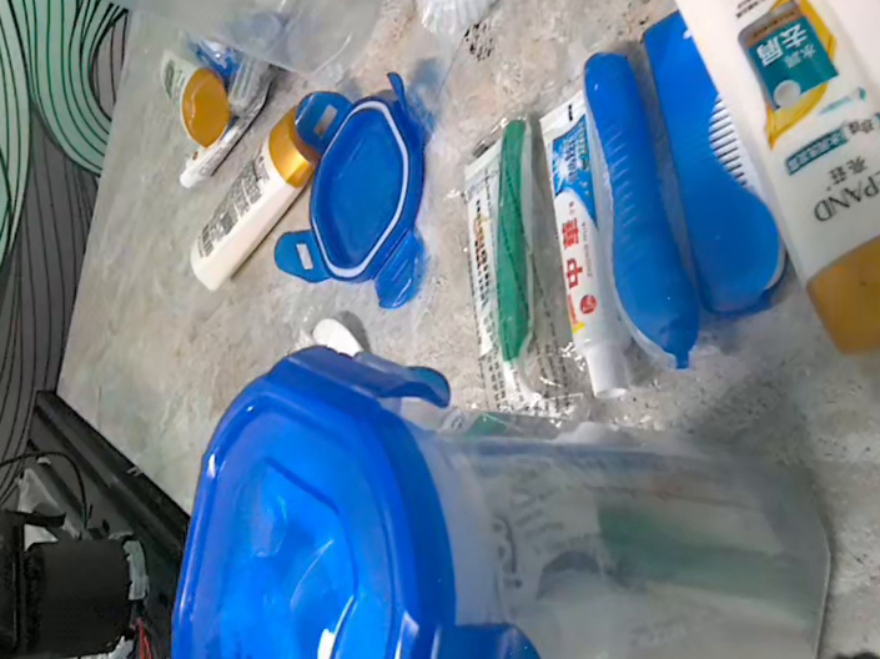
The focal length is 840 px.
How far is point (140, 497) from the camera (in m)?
0.541
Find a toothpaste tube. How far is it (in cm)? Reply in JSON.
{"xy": [596, 322], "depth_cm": 28.1}
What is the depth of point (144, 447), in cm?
56.4
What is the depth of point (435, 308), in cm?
35.7
